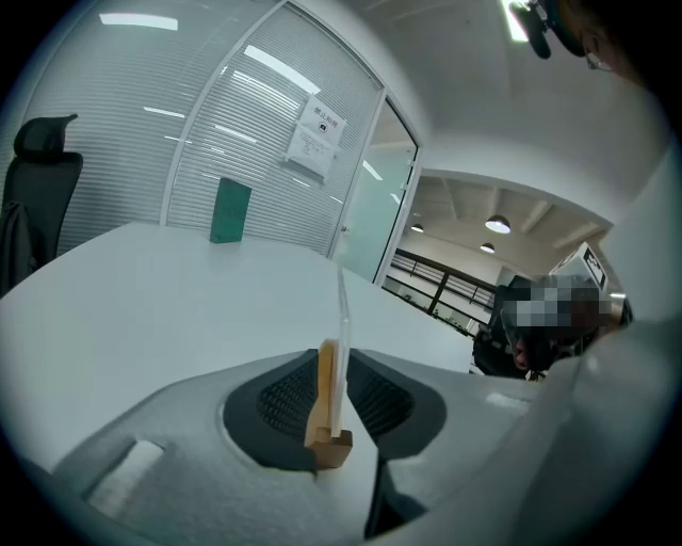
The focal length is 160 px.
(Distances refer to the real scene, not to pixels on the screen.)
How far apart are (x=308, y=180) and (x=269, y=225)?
15.62 inches

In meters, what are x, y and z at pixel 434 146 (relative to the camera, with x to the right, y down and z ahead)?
(1.298, -1.721, 1.700)

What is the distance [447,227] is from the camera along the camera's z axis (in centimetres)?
496.8

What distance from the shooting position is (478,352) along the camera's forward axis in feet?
3.389

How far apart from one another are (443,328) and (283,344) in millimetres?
485

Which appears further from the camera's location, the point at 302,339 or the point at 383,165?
the point at 383,165

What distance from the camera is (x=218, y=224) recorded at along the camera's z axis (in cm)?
53.1

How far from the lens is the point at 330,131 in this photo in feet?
2.968

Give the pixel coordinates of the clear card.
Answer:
[342, 331]

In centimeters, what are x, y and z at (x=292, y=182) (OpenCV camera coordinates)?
(-29.8, -55.6, 91.4)

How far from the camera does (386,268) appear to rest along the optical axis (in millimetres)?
2094

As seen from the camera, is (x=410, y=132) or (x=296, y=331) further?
(x=410, y=132)

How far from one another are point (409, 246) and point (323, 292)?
6224 mm

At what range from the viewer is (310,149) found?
2.889 feet

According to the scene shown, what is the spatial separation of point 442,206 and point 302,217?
5745 mm

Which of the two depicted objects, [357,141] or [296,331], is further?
[357,141]

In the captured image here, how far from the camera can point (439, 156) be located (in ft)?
5.438

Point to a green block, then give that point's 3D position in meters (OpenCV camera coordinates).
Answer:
(229,210), at (-0.451, -0.249, 0.561)

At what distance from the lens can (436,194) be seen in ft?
13.920
